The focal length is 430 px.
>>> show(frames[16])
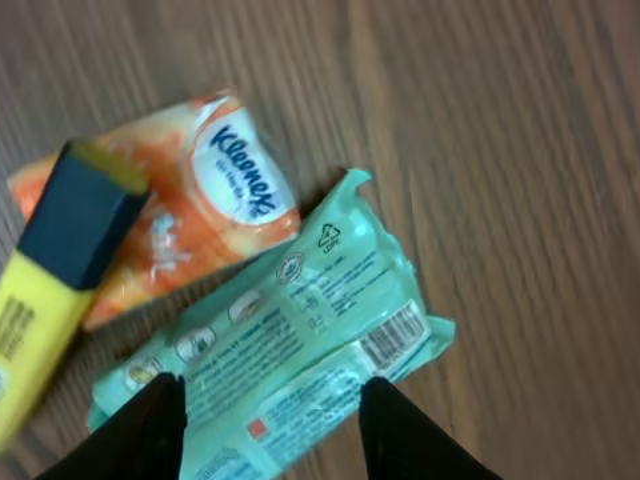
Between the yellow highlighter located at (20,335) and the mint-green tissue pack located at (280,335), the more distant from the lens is the mint-green tissue pack.
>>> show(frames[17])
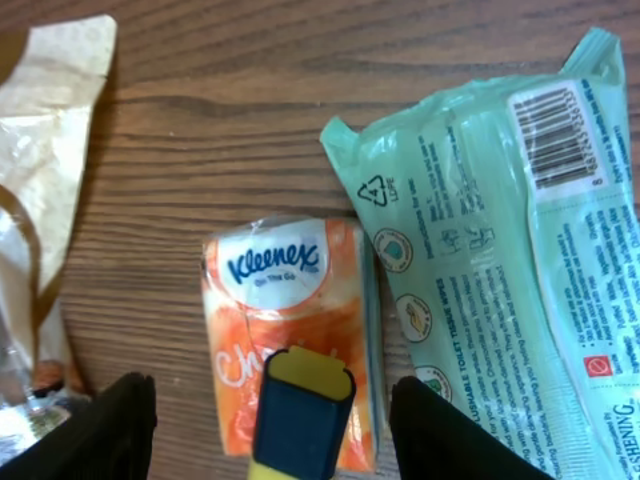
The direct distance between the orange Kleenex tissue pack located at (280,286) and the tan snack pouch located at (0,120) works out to 119mm.
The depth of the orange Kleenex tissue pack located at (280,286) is 128mm.
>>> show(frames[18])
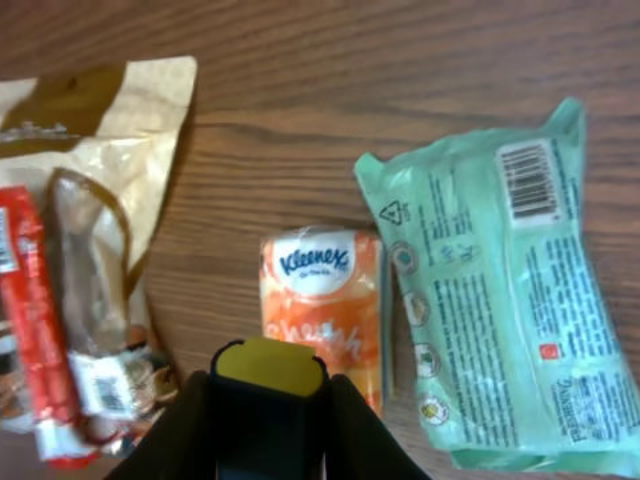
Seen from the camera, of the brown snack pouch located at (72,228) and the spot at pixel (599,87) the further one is the brown snack pouch located at (72,228).
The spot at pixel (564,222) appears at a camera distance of 151mm.
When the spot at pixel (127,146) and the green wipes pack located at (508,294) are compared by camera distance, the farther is the spot at pixel (127,146).
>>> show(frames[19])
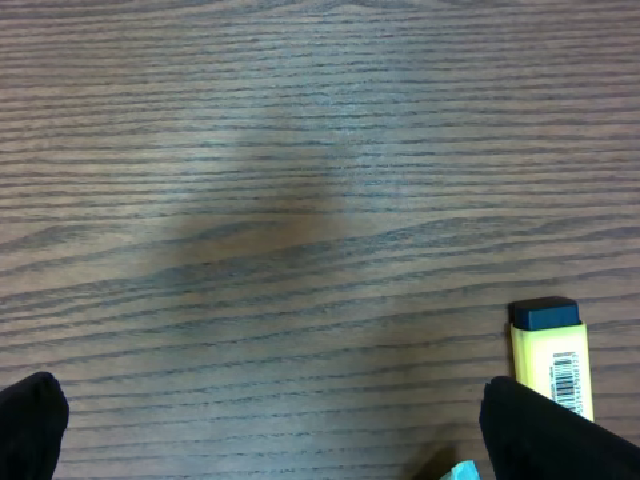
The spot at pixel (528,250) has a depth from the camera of 180mm.
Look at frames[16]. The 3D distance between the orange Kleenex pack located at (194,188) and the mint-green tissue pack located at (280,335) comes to 56mm.
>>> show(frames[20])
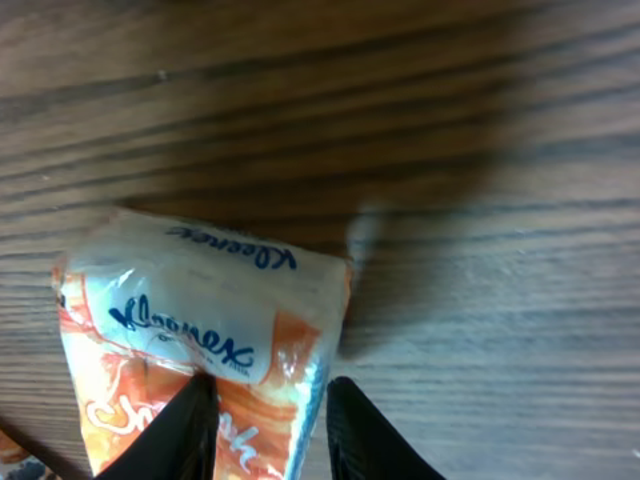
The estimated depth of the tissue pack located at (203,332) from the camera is 79mm.
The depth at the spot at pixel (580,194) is 77mm.
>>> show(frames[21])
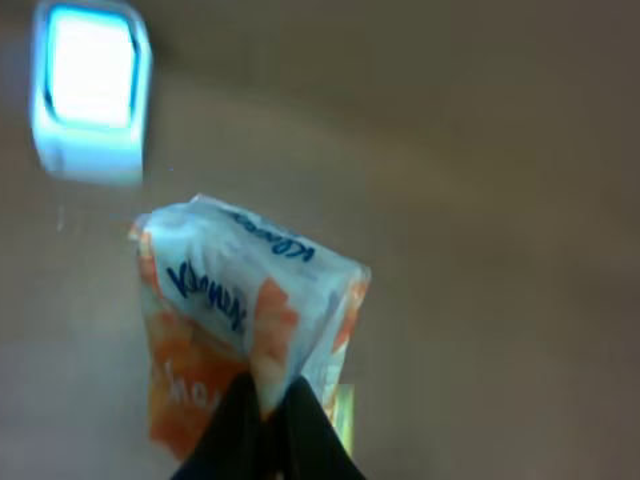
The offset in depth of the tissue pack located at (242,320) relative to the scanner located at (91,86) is -244mm.
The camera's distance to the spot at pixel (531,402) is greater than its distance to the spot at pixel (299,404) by 393mm.
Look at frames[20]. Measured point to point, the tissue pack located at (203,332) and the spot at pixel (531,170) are 64mm apart.
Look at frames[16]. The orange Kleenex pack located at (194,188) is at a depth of 127mm.
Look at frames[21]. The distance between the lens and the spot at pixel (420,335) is 451mm.
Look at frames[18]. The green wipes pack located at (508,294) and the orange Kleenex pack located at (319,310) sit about 69mm from each other.
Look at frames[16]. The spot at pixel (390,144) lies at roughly 171mm from the camera.
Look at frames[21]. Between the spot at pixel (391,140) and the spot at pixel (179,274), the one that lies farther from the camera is the spot at pixel (391,140).
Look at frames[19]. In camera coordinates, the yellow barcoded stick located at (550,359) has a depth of 171mm.
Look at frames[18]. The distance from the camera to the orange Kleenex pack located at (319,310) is 176mm.
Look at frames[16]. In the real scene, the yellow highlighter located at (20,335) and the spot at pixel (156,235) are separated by 47mm, point to point.
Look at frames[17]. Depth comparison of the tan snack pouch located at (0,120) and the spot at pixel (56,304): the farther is the spot at pixel (56,304).
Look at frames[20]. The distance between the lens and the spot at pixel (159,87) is 76mm.
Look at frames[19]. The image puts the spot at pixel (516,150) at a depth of 175mm.
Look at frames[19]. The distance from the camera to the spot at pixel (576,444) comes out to 71mm.
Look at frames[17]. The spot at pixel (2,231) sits 154mm from the camera.
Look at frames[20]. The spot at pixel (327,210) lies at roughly 84mm from the camera.
